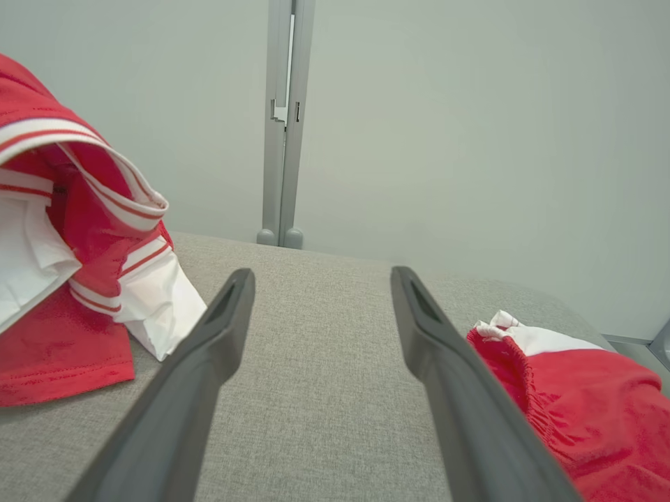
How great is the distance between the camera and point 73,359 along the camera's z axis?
0.20 metres

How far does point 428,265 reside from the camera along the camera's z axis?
29.68 inches

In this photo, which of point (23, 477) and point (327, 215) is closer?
point (23, 477)

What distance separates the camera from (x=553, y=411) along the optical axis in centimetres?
21.3

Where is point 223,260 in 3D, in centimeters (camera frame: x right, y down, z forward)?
(-12.2, 1.1, 36.8)

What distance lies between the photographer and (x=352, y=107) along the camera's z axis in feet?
2.00

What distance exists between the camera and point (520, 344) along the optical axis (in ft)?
0.90

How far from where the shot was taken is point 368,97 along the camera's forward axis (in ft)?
1.97

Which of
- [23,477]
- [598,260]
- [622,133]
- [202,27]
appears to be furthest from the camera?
[598,260]

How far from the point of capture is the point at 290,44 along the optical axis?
0.57 m

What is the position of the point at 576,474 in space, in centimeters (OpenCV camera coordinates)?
(12.8, 11.9, 18.7)

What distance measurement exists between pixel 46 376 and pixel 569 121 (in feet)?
2.54

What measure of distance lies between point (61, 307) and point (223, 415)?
5.03 inches

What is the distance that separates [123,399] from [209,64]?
0.56m

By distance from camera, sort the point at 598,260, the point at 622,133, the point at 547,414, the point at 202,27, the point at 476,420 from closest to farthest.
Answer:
the point at 476,420, the point at 547,414, the point at 202,27, the point at 622,133, the point at 598,260

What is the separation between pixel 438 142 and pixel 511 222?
0.736 feet

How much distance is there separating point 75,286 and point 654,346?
1.15 meters

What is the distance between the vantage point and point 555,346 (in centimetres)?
27.7

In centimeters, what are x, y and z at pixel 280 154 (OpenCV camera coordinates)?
(-10.3, -18.3, 64.6)

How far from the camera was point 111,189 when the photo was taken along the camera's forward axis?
17.8cm

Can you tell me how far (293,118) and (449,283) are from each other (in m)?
0.41

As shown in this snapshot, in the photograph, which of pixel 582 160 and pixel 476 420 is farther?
pixel 582 160

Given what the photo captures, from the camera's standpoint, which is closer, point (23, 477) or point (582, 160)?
point (23, 477)
